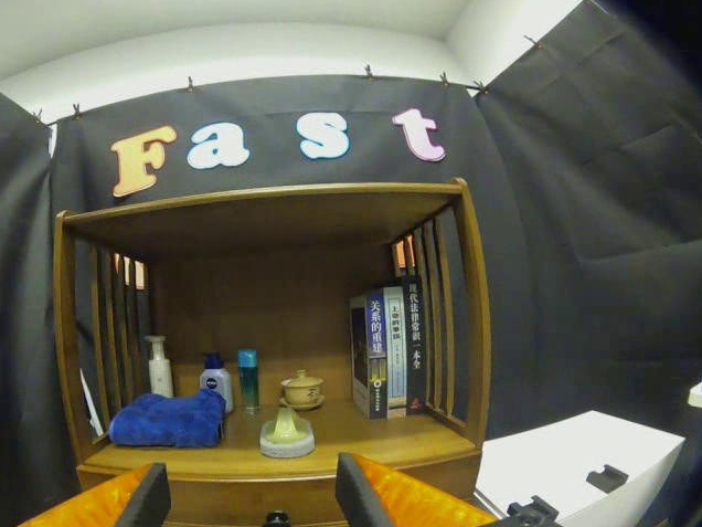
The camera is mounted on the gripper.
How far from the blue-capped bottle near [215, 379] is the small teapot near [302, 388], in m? 0.179
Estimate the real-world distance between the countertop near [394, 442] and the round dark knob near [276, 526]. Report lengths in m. 0.221
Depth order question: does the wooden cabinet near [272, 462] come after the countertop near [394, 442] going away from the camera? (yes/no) no
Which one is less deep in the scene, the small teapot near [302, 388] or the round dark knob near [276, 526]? round dark knob
